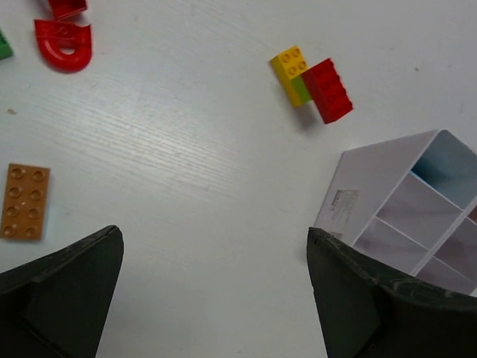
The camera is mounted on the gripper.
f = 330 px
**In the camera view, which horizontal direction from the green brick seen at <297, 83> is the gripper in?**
Left

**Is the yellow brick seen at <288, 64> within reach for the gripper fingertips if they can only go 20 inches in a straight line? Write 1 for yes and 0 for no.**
1

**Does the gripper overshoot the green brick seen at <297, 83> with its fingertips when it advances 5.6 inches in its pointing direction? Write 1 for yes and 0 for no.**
0

